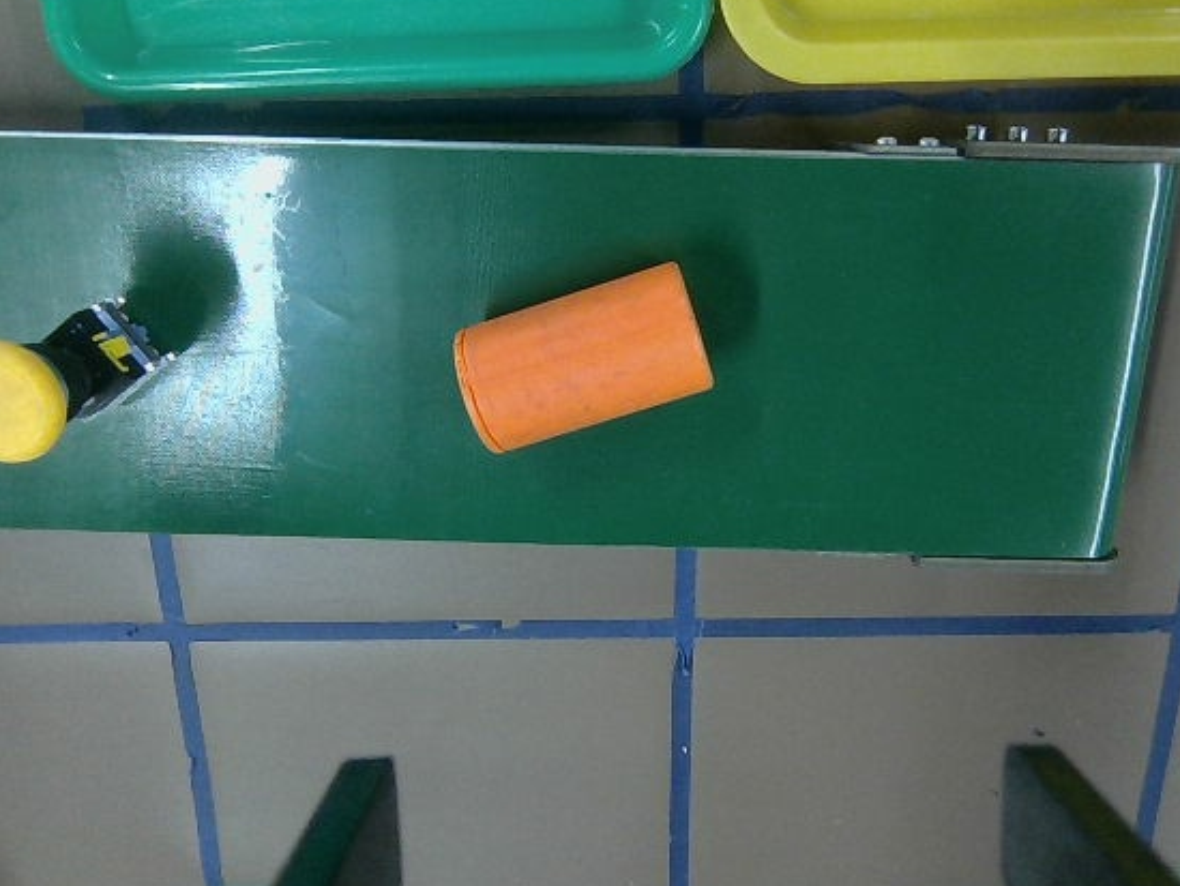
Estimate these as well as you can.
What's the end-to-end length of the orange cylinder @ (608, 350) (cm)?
8.2 centimeters
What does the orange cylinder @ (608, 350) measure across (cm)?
4.4 centimeters
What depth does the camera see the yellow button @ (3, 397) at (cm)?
30.9 centimeters
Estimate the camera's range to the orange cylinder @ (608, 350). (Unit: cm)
33.5 centimeters
